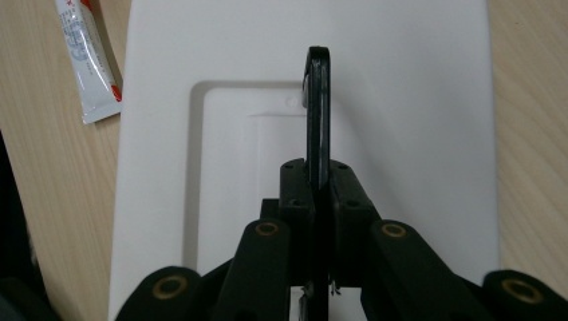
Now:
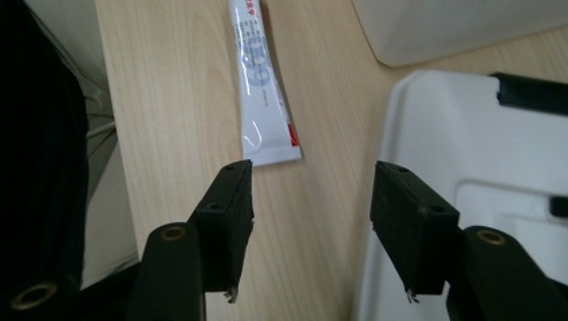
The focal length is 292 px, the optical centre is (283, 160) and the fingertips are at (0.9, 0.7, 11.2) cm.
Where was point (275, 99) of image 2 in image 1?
[95, 68]
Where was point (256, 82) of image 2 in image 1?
[80, 57]
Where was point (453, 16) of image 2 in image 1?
out of view
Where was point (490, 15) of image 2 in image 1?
out of view
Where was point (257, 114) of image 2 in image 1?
[87, 82]
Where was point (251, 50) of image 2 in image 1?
[73, 33]
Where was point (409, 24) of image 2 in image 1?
out of view
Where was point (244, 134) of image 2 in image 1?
[82, 100]
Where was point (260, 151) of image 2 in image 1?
[95, 111]
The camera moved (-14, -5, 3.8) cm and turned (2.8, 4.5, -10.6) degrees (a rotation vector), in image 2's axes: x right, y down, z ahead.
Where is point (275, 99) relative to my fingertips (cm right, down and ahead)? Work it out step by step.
Same point in image 1: (95, 68)
Lens distortion: small
Without the rotation = (95, 68) rotated by (-2.8, -4.5, 10.6) degrees = (85, 43)
Disparity in x = 85 - 275 = -190 px
Pixels from centre = 85 - 283 = -198 px
Depth = (focal length * move right - pixels from centre * move ahead) / disparity = (292 * (-14) - (-198) * 3.8) / (-190) = (-4088 - (-752.4)) / (-190) = -3335.6 / (-190) = 17.6 cm
Right of the camera = (x - centre x) * depth / focal length = (275 - 283) * 17.6 / 292 = -0.5 cm
Down from the camera = (y - centre y) * depth / focal length = (99 - 160) * 17.6 / 292 = -3.7 cm
From the fingertips = (right, down, depth) - fingertips = (-0.5, -3.7, 17.6) - (0.9, 0.7, 11.2) = (-1.4, -4.4, 6.4) cm
Between the fingers? no
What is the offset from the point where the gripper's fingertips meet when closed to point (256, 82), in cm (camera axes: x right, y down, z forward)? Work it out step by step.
Same point in image 1: (80, 57)
Lens distortion: small
Without the rotation = (80, 57) rotated by (-2.8, -4.5, 10.6) degrees = (71, 29)
Disparity in x = 71 - 256 = -185 px
Pixels from centre = 71 - 283 = -212 px
Depth = (focal length * move right - pixels from centre * move ahead) / disparity = (292 * (-14) - (-212) * 3.8) / (-185) = (-4088 - (-805.6)) / (-185) = -3282.4 / (-185) = 17.7 cm
Right of the camera = (x - centre x) * depth / focal length = (256 - 283) * 17.7 / 292 = -1.6 cm
Down from the camera = (y - centre y) * depth / focal length = (82 - 160) * 17.7 / 292 = -4.7 cm
From the fingertips = (right, down, depth) - fingertips = (-1.6, -4.7, 17.7) - (0.9, 0.7, 11.2) = (-2.5, -5.4, 6.5) cm
Between the fingers? no
